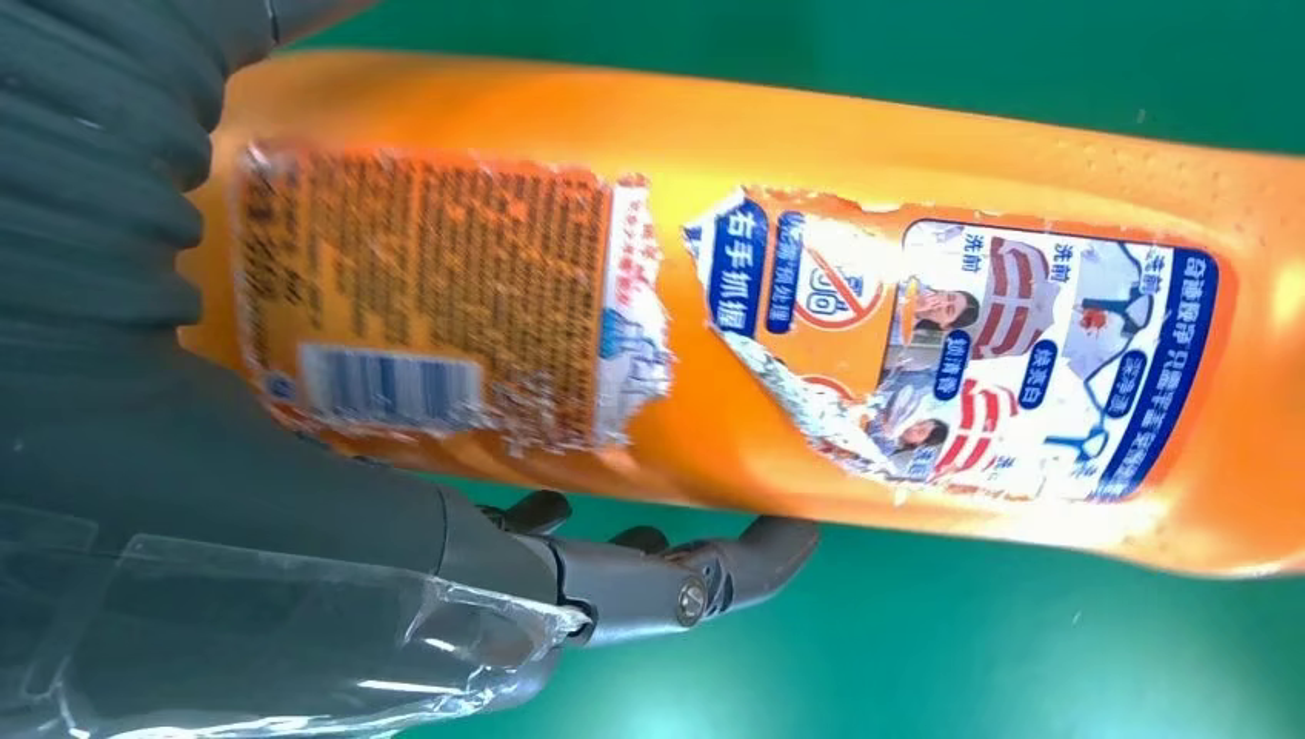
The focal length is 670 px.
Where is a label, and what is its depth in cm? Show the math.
Position in the image: (450, 308)
Edges: (238, 285), (664, 312)
Size in the image = sqrt((664 - 238)^2 + (312 - 285)^2) = 427 px
Actual size ≈ 7.6 cm
Distance from the camera = focal length * actual size / size in the image = 670 * 7.6 / 427 = 11.9 cm
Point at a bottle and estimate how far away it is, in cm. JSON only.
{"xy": [613, 284], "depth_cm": 11.5}
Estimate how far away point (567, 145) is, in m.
0.11
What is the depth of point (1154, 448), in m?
0.12
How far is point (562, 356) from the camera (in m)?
0.12
